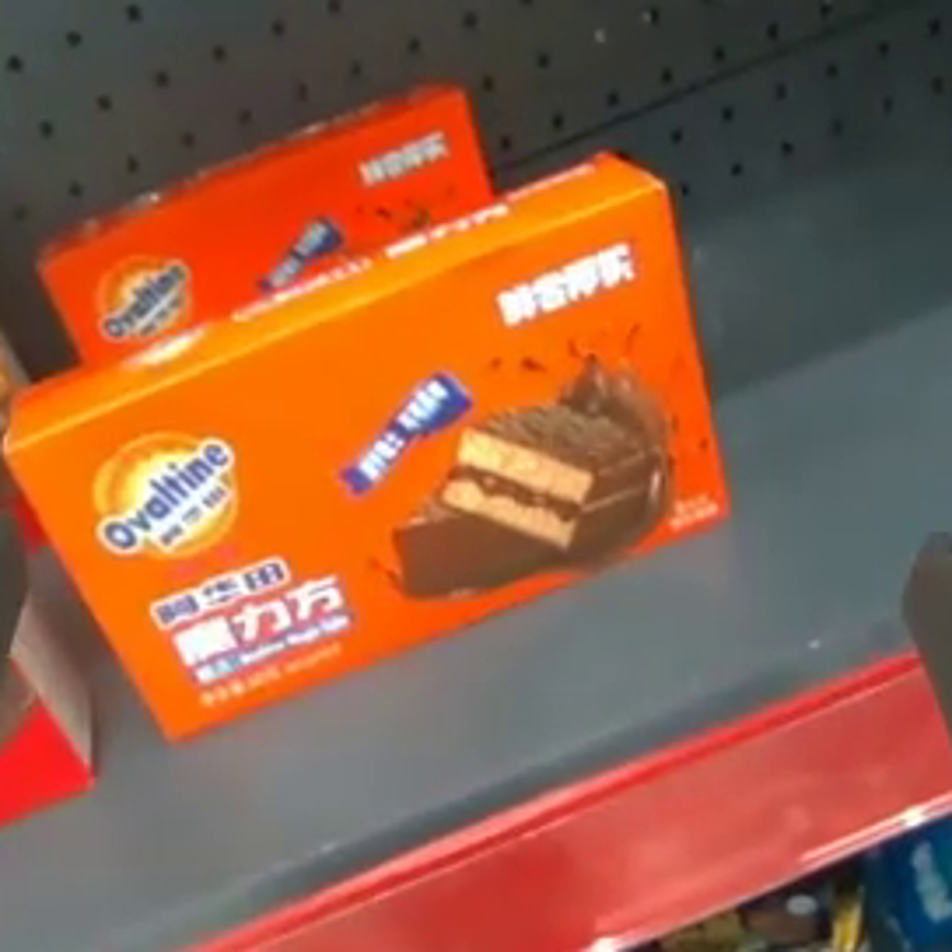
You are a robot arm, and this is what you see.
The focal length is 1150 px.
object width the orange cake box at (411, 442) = 103 millimeters
